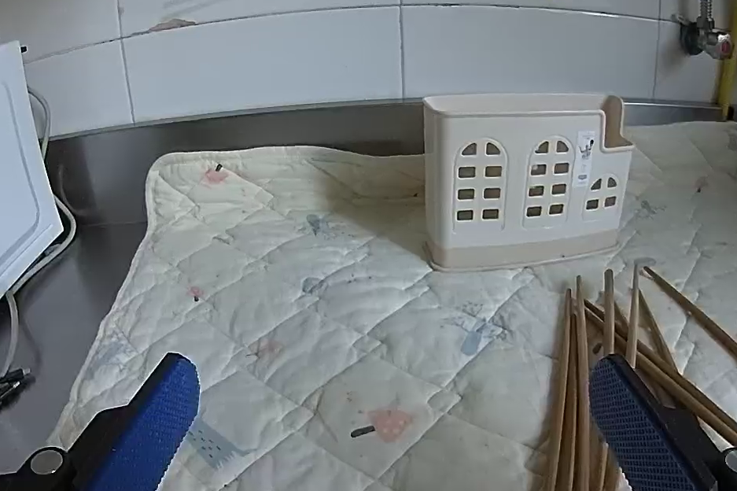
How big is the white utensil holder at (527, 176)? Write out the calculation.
Real size ~ 15.6 cm
Opposite edges: (527, 94), (530, 264)
Size in pixels = sqrt((530 - 527)**2 + (264 - 94)**2) = 170 px
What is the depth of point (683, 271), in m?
0.40
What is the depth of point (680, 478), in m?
0.06
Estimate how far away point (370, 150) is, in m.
0.54
